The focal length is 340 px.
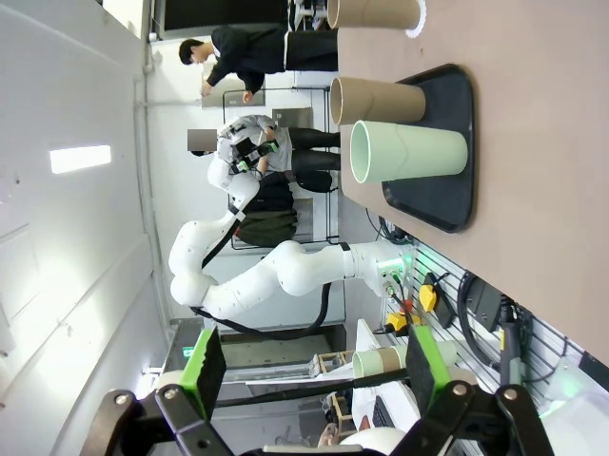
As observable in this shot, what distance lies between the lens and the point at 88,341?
2.60 m

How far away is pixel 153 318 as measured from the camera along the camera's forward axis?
4.43 meters

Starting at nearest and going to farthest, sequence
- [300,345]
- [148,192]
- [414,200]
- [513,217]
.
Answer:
[513,217] → [414,200] → [148,192] → [300,345]

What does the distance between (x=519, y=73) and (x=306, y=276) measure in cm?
79.0

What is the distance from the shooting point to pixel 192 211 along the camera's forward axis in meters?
4.68

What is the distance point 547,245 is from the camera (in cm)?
32.0

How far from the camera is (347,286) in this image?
14.706 ft

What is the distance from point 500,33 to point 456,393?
0.44m

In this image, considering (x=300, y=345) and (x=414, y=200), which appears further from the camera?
(x=300, y=345)

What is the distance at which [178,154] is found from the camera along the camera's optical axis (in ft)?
14.71

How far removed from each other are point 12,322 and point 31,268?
450 mm

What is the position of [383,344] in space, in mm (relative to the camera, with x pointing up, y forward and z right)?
(-370, 1129, 265)

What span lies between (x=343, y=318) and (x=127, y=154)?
3617 millimetres

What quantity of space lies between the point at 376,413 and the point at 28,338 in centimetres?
226.6

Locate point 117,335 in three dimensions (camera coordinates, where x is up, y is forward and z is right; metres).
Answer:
(-1.076, 3.260, -2.053)

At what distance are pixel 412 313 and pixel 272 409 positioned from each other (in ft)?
9.67

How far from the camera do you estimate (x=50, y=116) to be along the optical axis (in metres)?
2.15

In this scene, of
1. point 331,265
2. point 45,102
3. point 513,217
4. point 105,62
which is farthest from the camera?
point 105,62

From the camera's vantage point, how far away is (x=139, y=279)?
3992mm

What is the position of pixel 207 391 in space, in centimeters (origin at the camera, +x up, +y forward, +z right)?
(-5.5, 11.0, -3.5)

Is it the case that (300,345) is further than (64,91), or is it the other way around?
(300,345)

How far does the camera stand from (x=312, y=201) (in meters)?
4.63

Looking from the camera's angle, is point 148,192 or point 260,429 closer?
point 260,429
